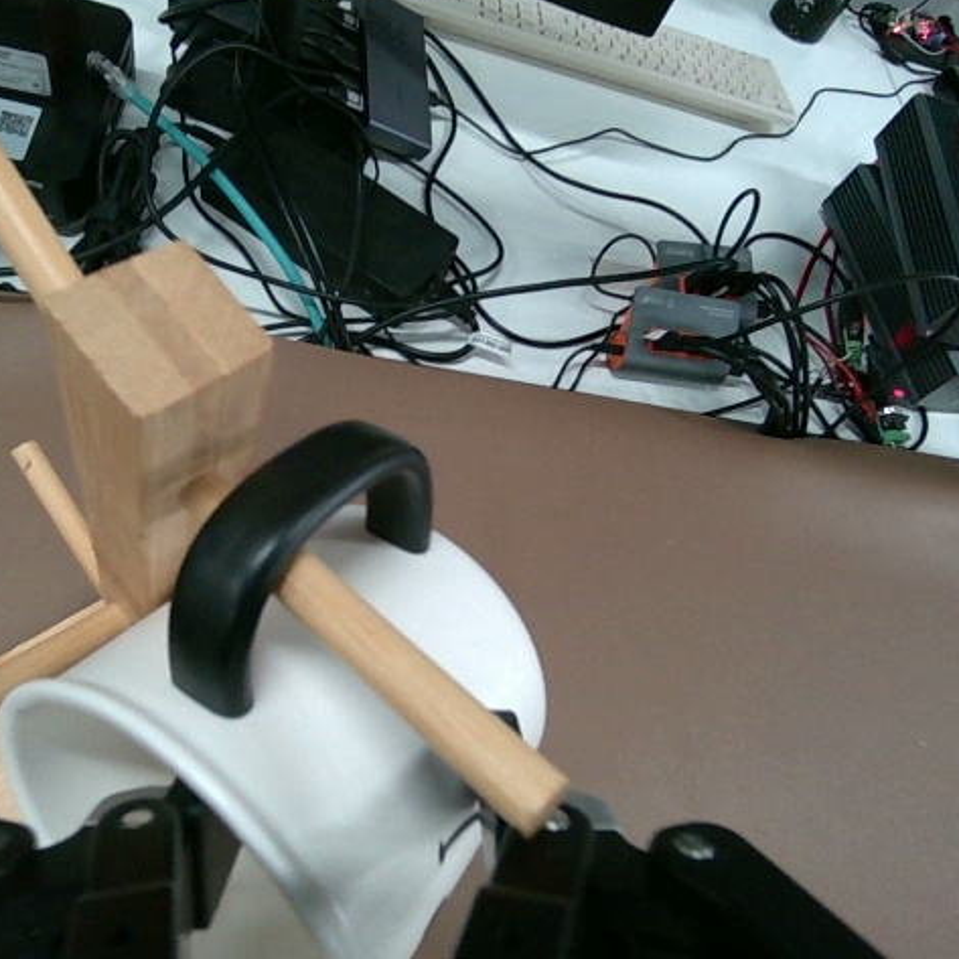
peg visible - Yep
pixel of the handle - (x=290, y=552)
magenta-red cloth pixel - Not in the image
